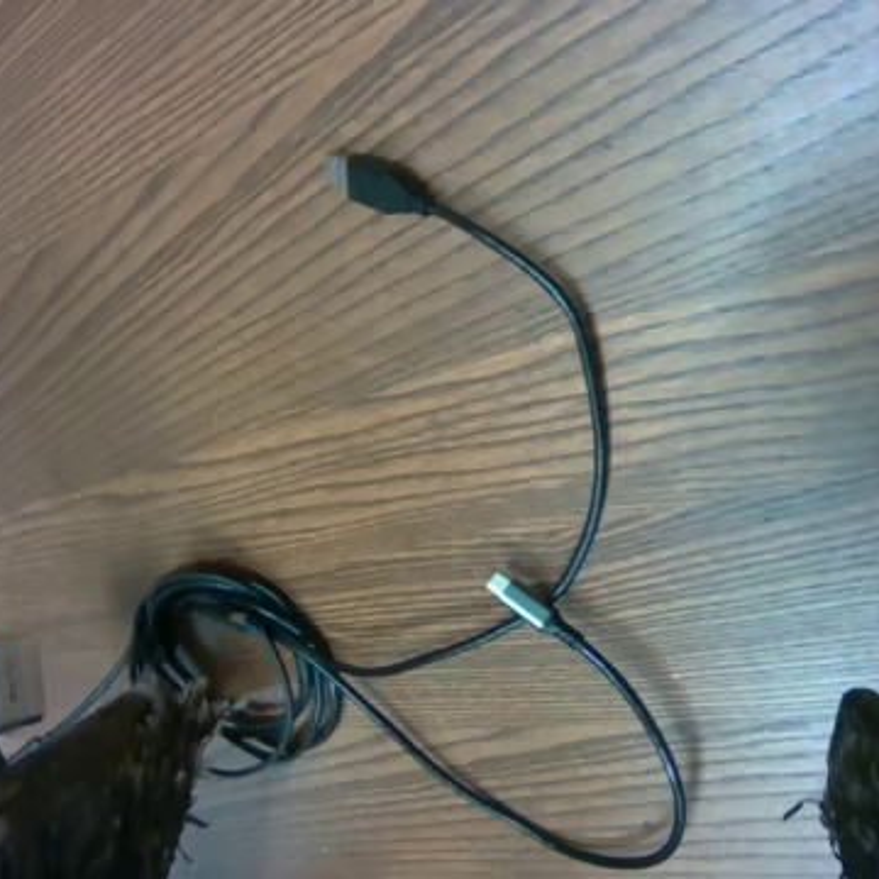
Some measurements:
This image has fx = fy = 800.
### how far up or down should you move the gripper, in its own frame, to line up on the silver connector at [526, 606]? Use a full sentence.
For the arm to point straight at the silver connector at [526, 606], its up/down shift in the gripper frame is 0.125 m down.

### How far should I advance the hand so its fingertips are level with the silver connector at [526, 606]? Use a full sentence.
Along the gripper's pointing direction, the silver connector at [526, 606] lies ahead of the fingertips by 0.192 m.

